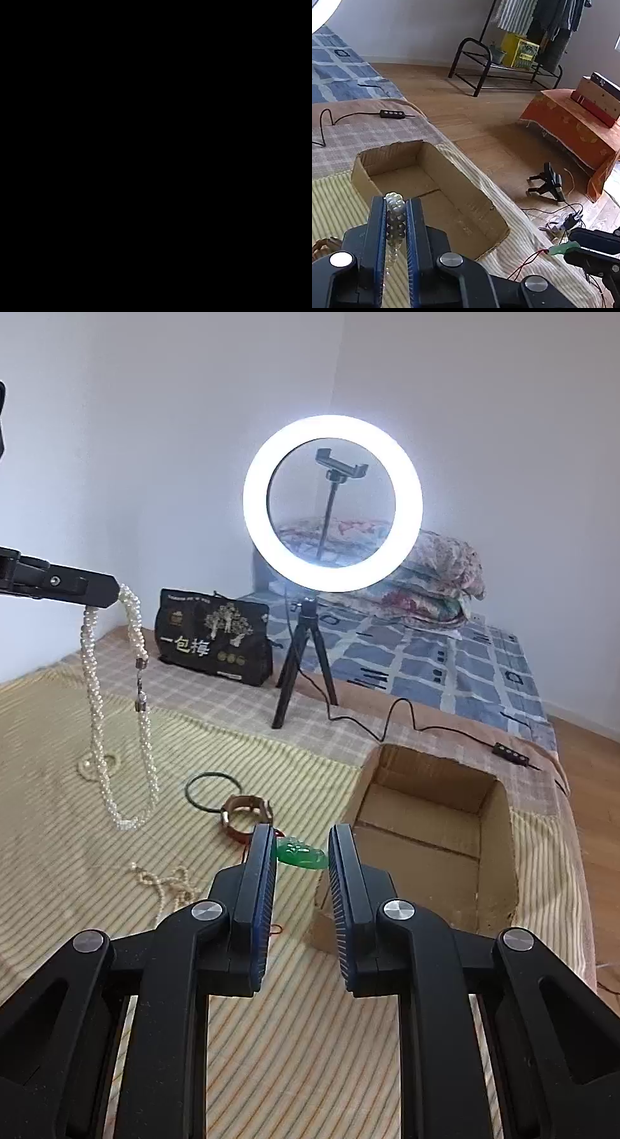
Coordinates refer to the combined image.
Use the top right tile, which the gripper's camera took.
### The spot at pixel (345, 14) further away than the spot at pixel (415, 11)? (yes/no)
No

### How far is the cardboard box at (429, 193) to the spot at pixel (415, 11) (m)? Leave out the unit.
1.71

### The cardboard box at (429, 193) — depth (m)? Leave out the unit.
0.53

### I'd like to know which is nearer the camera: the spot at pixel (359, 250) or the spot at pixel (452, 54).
spot at pixel (359, 250)

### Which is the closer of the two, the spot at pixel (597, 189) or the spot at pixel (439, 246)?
spot at pixel (439, 246)

